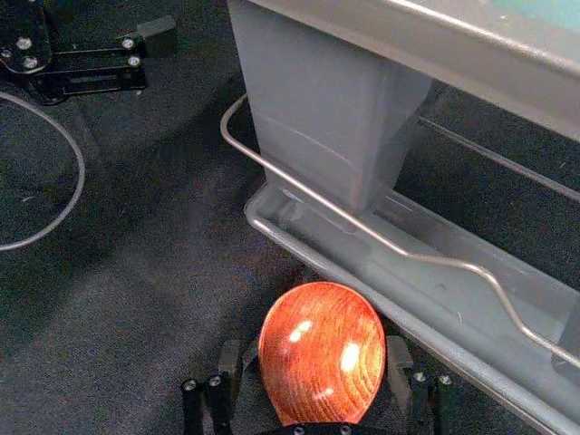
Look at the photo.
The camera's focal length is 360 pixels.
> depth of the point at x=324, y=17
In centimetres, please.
7.9 cm
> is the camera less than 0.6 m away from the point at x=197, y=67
yep
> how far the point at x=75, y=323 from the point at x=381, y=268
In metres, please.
0.181 m
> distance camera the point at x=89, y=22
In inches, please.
13.1 in
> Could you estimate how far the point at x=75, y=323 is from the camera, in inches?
8.2 in
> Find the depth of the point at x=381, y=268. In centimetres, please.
20.4 cm
